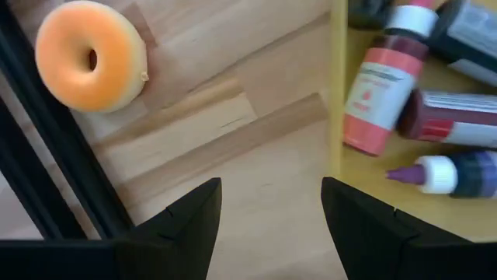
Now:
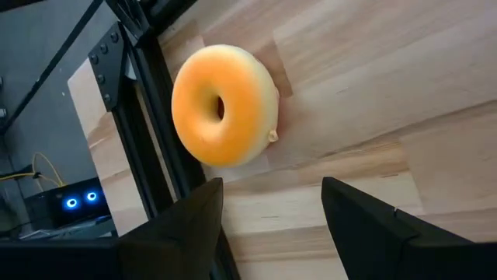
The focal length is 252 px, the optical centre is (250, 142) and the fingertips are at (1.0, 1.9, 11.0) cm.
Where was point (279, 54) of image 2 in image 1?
[142, 13]
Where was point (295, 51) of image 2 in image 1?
[155, 10]
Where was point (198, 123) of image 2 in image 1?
[69, 72]
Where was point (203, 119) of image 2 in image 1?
[74, 69]
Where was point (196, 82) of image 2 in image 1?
[63, 32]
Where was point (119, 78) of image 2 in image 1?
out of view
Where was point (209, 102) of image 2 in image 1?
[79, 53]
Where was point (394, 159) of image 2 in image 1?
[232, 85]
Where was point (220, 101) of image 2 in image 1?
[91, 51]
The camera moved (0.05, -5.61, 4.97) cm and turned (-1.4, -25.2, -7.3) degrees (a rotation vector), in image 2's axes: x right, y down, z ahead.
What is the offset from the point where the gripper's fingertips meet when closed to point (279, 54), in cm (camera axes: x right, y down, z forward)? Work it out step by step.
In image 1: (142, 13)
Lens distortion: small
Without the rotation = (142, 13) rotated by (1.4, 25.2, 7.3) degrees = (274, 9)
Shift in y = 9 - 54 = -45 px
Pixels from centre = 9 - 142 = -133 px
Depth = (focal length × move down - pixels from centre × move ahead) / shift = (252 × (-5.61) - (-133) × 4.97) / (-45) = (-1413.72 - (-661.01)) / (-45) = -752.71 / (-45) = 16.7 cm
Right of the camera = (x - centre x) × depth / focal length = (279 - 250) × 16.7 / 252 = 1.9 cm
Down from the camera = (y - centre y) × depth / focal length = (54 - 142) × 16.7 / 252 = -5.8 cm
Offset = (right, down, depth) - fingertips = (1.9, -5.8, 16.7) - (1.0, 1.9, 11.0) = (0.9, -7.7, 5.7) cm
Between the fingers? no
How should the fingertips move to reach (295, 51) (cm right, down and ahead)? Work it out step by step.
In image 1: (155, 10)
Lens distortion: small
Without the rotation = (155, 10) rotated by (1.4, 25.2, 7.3) degrees = (286, 5)
Shift in y = 5 - 51 = -46 px
Pixels from centre = 5 - 142 = -137 px
Depth = (focal length × move down - pixels from centre × move ahead) / shift = (252 × (-5.61) - (-137) × 4.97) / (-46) = (-1413.72 - (-680.89)) / (-46) = -732.83 / (-46) = 15.9 cm
Right of the camera = (x - centre x) × depth / focal length = (295 - 250) × 15.9 / 252 = 2.8 cm
Down from the camera = (y - centre y) × depth / focal length = (51 - 142) × 15.9 / 252 = -5.7 cm
Offset = (right, down, depth) - fingertips = (2.8, -5.7, 15.9) - (1.0, 1.9, 11.0) = (1.8, -7.6, 4.9) cm
Between the fingers? no
